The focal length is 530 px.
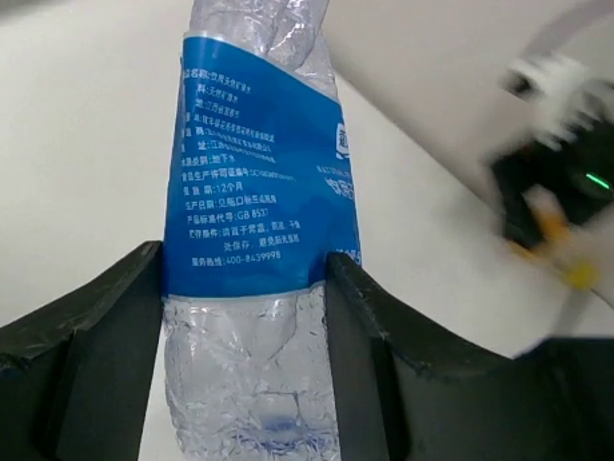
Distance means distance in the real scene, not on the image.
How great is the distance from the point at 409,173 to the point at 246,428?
562mm

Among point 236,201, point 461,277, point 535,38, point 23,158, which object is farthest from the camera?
point 461,277

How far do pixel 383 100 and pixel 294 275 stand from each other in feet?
1.973

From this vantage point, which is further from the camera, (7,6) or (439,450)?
(7,6)

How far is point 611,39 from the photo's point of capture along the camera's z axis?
50.7 centimetres

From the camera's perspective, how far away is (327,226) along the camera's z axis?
14.4cm

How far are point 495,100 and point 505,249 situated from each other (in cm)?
18.3

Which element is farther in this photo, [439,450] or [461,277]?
[461,277]

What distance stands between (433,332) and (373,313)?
0.039 feet

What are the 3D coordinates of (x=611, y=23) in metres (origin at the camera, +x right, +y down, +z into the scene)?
(0.285, -0.194, 0.500)

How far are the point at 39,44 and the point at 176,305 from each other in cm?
55.3

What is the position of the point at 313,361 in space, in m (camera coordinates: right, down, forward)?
(0.001, 0.035, 0.142)

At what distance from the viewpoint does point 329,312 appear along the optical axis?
134 millimetres

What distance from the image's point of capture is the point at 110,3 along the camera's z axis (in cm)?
62.6

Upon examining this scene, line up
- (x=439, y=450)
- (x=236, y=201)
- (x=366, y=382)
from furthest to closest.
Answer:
1. (x=236, y=201)
2. (x=366, y=382)
3. (x=439, y=450)

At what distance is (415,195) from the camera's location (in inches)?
25.80

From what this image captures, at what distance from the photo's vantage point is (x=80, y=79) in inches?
21.86

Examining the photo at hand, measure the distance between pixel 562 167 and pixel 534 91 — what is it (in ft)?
0.228

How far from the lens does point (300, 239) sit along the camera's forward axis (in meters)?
0.137

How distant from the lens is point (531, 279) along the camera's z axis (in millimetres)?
658

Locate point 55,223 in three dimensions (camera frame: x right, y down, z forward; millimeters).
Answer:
(-233, -6, 468)

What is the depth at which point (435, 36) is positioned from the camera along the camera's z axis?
0.605 m

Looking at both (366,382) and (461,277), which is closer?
(366,382)
